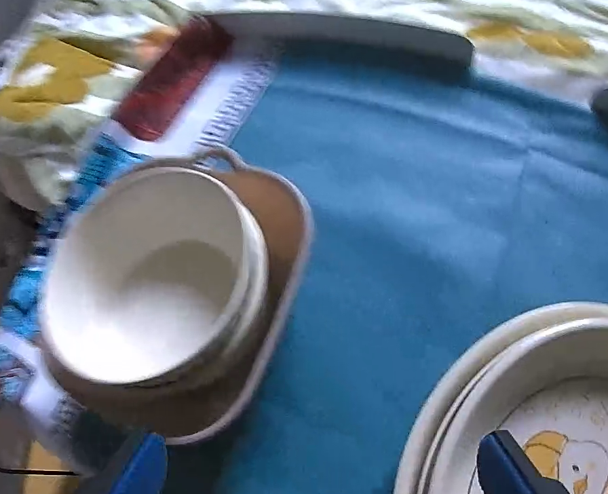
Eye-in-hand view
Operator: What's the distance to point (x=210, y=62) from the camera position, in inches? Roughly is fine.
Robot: approx. 14 in
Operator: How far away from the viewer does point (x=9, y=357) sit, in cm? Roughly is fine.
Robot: approx. 26 cm
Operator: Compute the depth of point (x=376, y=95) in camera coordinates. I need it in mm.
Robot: approx. 292 mm
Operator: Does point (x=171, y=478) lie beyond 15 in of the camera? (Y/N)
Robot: N
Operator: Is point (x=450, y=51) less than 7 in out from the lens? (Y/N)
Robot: N
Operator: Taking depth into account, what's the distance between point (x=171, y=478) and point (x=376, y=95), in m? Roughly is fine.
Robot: approx. 0.29 m
